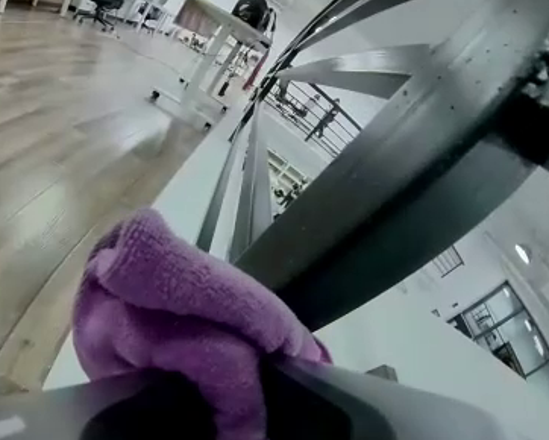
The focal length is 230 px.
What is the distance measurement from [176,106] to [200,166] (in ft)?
3.36

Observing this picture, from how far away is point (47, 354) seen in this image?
0.25 m

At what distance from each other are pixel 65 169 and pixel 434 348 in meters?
1.93

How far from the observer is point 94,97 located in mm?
986

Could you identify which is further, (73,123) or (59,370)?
(73,123)

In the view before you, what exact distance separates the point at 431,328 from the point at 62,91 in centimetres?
246.6

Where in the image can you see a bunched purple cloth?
(191, 316)

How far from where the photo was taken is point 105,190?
24.95 inches

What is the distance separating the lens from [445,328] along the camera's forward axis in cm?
110.9

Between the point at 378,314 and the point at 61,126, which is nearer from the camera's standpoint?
the point at 61,126

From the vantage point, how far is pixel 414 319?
128.7 centimetres

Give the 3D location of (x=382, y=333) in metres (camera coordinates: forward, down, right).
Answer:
(1.389, 0.744, 0.758)

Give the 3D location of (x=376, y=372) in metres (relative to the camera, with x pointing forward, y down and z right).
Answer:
(1.142, 0.878, 0.636)

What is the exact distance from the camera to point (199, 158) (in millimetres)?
995

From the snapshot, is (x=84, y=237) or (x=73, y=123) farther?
(x=73, y=123)

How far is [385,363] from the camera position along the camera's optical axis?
4.035ft

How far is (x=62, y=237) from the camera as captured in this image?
0.43m

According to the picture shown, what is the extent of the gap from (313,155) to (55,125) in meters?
3.86
